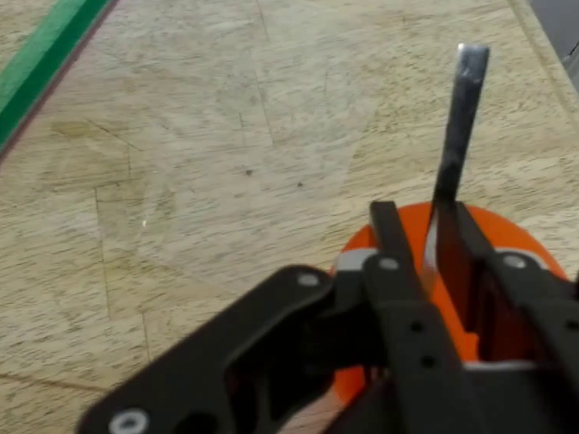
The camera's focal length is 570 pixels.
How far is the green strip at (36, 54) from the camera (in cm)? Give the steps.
True size ≈ 2.3 cm
Edge pixels: (23, 45), (58, 71)
Size in the image = √((58 - 23)² + (71 - 45)²) = 44 px
Depth = focal length · true size / size in the image = 570 · 2.3 / 44 = 29.8 cm
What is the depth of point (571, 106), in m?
0.296
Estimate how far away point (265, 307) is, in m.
0.110
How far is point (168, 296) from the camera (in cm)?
23.9
